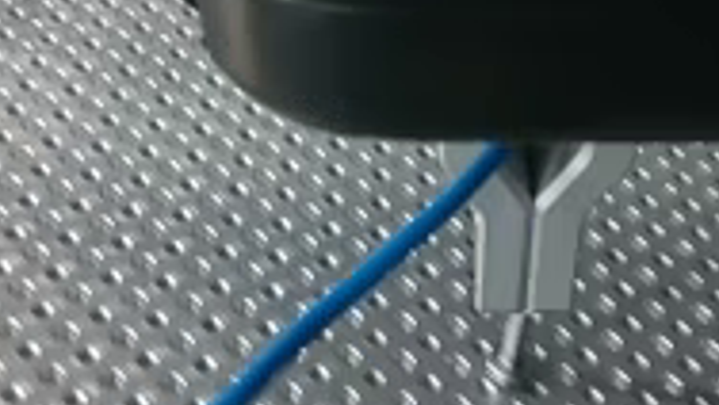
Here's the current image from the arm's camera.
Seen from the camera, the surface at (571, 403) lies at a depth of 41 centimeters.
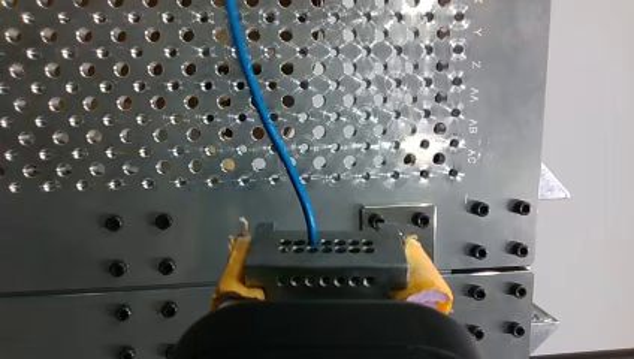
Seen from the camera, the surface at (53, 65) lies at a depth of 27 centimeters.
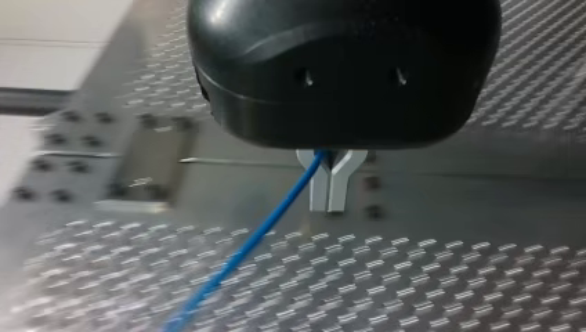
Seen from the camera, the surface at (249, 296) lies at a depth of 28 centimeters.
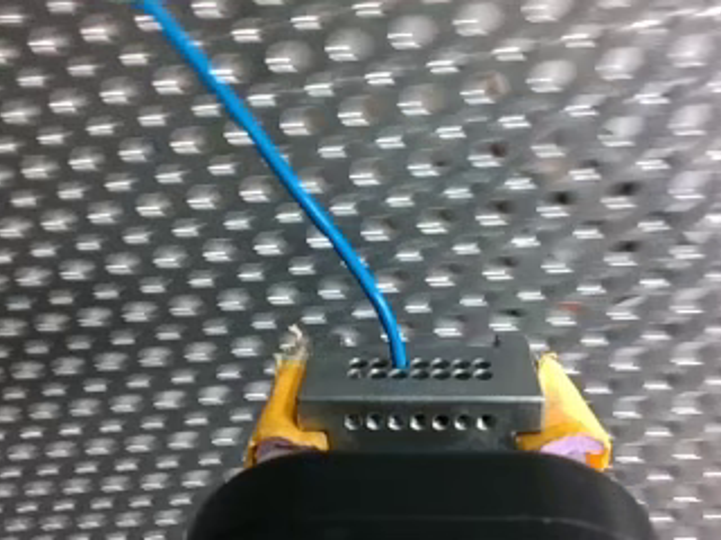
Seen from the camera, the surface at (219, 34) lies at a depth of 22 centimeters.
